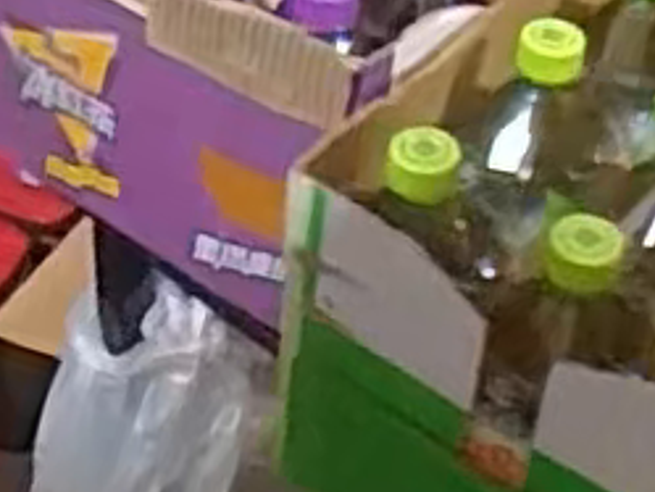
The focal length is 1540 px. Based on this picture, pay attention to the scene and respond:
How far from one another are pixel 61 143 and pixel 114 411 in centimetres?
34.4

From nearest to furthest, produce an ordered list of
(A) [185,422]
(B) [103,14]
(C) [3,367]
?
(B) [103,14], (A) [185,422], (C) [3,367]

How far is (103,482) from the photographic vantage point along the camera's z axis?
47.12 inches

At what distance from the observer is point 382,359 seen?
66.9cm

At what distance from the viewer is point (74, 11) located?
0.80 metres

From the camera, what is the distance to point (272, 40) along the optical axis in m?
0.72

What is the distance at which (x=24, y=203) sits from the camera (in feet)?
4.90

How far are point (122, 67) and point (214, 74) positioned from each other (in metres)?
0.07

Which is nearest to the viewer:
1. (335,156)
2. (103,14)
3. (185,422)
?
(335,156)

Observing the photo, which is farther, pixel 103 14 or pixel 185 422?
pixel 185 422

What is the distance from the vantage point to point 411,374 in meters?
0.66

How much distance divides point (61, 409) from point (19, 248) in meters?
0.32

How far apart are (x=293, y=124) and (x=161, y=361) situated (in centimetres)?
44.0

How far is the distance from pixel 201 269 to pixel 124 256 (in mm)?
315

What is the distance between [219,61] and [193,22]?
0.02 meters

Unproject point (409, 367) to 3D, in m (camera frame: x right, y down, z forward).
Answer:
(0.035, 0.052, 0.661)

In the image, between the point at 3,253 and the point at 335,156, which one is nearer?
the point at 335,156

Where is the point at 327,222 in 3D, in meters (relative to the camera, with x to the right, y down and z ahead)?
(0.000, -0.010, 0.650)

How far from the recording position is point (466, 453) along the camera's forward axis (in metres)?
0.67

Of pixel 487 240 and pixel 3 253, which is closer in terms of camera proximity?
pixel 487 240

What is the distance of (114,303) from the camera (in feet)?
3.79

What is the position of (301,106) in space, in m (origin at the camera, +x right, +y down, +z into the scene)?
(-0.012, -0.066, 0.728)

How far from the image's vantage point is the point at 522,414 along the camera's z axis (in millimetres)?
637
